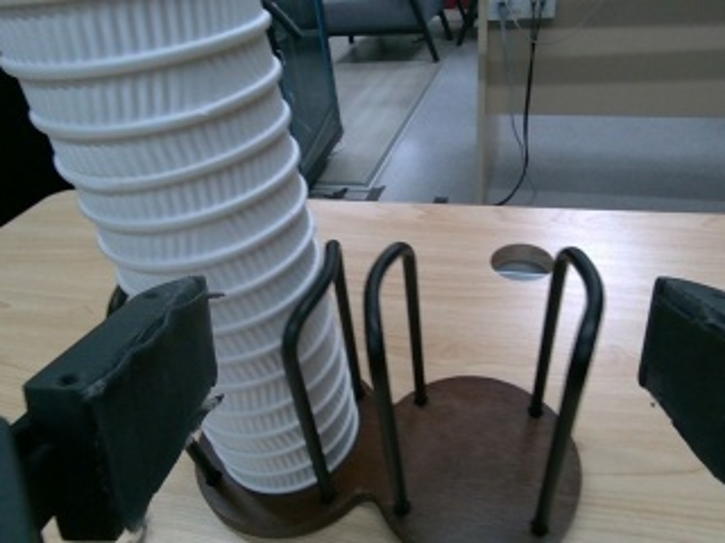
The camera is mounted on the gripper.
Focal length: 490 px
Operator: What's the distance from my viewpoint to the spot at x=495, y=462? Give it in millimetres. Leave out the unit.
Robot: 250
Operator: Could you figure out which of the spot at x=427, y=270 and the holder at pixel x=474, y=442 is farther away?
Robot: spot at x=427, y=270
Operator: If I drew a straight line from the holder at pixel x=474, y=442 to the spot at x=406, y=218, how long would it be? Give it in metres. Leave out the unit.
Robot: 0.250
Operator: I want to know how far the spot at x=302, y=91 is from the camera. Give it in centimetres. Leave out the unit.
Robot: 179.5
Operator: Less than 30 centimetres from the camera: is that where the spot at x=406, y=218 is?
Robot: No
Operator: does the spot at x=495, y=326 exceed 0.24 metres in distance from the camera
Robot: Yes
